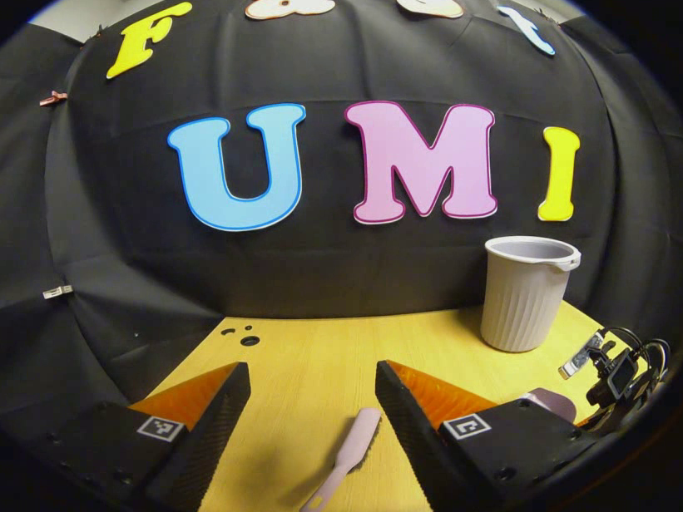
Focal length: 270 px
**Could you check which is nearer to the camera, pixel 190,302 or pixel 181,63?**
pixel 181,63

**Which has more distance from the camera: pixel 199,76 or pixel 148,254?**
pixel 148,254

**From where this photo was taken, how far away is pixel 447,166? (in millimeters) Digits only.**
496

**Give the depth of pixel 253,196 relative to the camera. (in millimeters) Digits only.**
508

